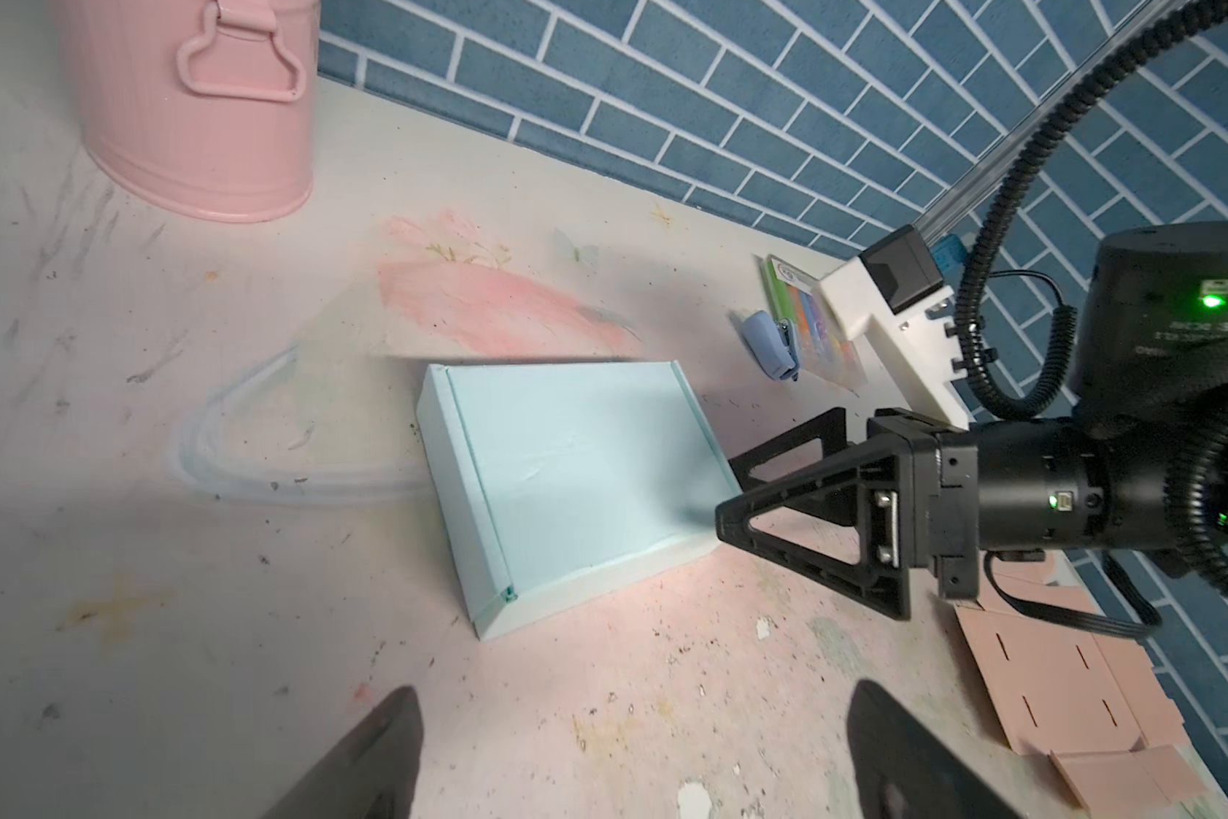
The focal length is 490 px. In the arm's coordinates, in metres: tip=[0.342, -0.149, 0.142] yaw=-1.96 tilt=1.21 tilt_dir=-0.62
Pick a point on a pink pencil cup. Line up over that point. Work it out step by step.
Pink pencil cup: pixel (185, 23)
Where the gripper would land: (443, 779)
Gap right in the image ≈ -0.168 m
Gap up in the image ≈ 0.211 m
Image right, in the arm's axes = (cos(yaw), sin(yaw)) = (cos(-1.96), sin(-1.96)) = (-0.379, -0.925)
Image up, in the arm's axes = (-sin(yaw), cos(yaw)) = (0.925, -0.379)
Move = gap right × image right + gap up × image up = -0.168 × (-0.379, -0.925) + 0.211 × (0.925, -0.379) = (0.259, 0.075) m
New position = tip + move = (0.342, -0.149) + (0.259, 0.075) = (0.601, -0.074) m
Length of the move = √(0.259² + 0.075²) = 0.270 m
Lined up to begin with (within 0.02 m)? 0.270 ≥ 0.02, so no
